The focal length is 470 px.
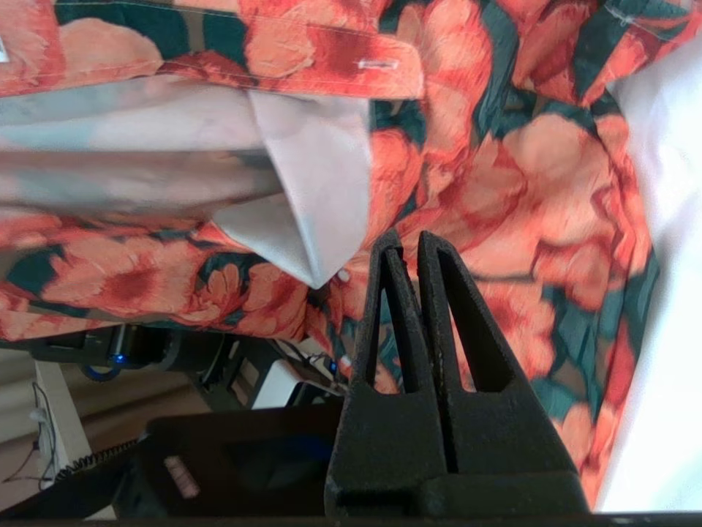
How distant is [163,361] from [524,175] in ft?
1.95

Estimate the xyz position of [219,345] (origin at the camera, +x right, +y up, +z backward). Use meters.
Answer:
(-0.204, -0.127, -0.739)

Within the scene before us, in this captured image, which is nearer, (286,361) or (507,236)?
(507,236)

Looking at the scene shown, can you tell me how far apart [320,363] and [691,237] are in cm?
49.0

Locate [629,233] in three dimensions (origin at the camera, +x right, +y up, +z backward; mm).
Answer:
(157, 17, -255)

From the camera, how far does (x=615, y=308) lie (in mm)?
266

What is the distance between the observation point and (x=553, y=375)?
30.9 cm

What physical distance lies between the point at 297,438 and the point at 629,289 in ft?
1.16

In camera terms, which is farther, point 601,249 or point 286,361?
point 286,361

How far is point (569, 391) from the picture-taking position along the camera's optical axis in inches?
11.80

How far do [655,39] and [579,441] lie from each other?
9.44 inches

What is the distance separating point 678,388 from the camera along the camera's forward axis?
25.2cm

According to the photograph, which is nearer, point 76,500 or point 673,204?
point 673,204

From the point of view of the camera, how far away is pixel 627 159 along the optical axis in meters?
0.25

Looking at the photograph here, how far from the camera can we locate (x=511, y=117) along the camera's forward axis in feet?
0.97

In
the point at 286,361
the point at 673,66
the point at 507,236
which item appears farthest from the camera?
the point at 286,361

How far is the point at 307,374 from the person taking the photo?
0.63m

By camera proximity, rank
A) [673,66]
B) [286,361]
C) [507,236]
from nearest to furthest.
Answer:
[673,66] → [507,236] → [286,361]

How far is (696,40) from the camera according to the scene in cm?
22.2

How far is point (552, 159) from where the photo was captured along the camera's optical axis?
0.29m

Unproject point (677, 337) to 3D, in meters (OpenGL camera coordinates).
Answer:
(0.183, -0.041, -0.249)

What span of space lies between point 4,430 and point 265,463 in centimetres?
155.1

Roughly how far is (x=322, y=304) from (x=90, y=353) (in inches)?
12.76
